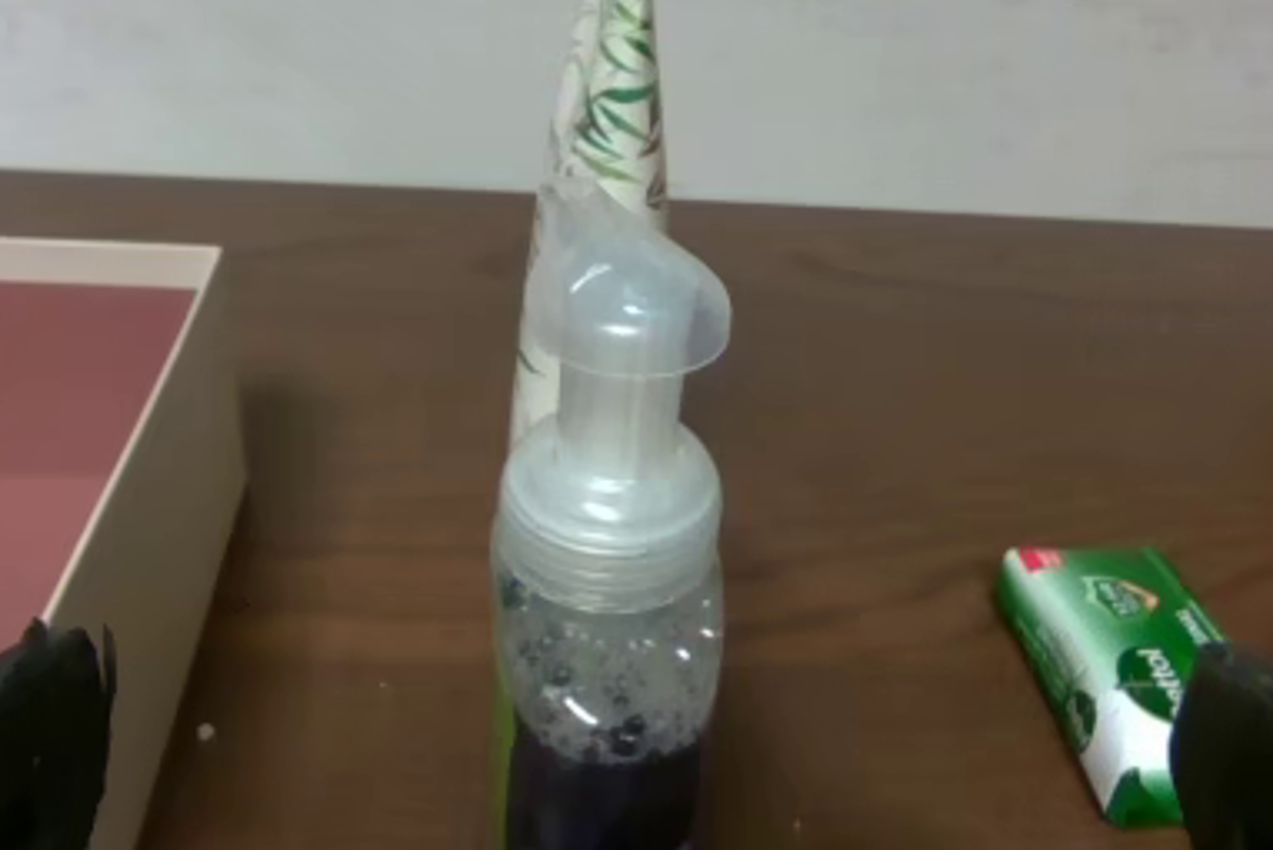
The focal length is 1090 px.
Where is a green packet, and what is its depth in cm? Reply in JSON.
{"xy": [1111, 668], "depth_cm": 30.1}
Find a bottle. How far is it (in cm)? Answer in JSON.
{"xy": [608, 635], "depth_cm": 18.7}
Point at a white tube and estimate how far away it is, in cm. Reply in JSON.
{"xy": [608, 68], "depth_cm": 25.2}
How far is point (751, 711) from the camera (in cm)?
31.4
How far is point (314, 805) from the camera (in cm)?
27.6
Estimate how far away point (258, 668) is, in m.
0.311
